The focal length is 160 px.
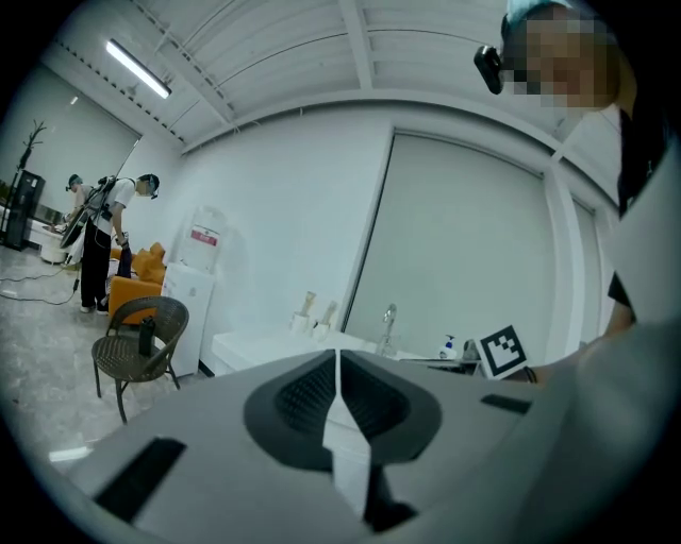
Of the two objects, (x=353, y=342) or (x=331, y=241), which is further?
(x=331, y=241)

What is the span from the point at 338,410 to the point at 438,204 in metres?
1.258

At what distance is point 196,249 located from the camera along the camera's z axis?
908 mm

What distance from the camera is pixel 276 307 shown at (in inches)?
36.12

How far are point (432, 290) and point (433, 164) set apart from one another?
102.7 cm

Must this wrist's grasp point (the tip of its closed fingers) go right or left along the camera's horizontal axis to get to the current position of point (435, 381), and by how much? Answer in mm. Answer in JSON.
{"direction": "right", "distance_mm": 38}

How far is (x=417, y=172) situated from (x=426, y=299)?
0.962 metres

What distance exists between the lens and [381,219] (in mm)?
1049

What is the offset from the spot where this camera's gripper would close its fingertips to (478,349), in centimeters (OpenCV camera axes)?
(17.2, 4.8, 4.8)

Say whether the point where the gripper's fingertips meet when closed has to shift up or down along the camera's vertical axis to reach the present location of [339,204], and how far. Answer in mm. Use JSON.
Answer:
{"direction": "up", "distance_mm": 473}

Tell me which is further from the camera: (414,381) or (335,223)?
(335,223)

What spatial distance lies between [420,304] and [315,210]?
0.876 meters

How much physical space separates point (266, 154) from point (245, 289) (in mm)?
1312

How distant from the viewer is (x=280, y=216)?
41.55 inches

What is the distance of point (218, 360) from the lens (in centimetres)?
39.3

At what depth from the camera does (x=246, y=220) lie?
1.139m

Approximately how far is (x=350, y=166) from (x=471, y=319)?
4.213 feet

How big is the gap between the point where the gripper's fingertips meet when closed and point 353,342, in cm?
71.8

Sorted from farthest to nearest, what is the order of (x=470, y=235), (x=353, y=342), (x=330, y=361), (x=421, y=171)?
(x=421, y=171), (x=470, y=235), (x=353, y=342), (x=330, y=361)

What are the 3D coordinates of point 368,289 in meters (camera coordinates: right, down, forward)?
(0.177, 0.113, 0.972)

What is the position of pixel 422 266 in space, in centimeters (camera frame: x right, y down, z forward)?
(51.4, -3.2, 92.7)

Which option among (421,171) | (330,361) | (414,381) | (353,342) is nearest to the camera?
(414,381)

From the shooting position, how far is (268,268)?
98.7 centimetres

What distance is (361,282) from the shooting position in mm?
991

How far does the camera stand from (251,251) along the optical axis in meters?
1.054

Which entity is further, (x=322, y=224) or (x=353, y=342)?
(x=322, y=224)

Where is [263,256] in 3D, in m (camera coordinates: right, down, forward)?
(-0.514, -0.099, 1.017)
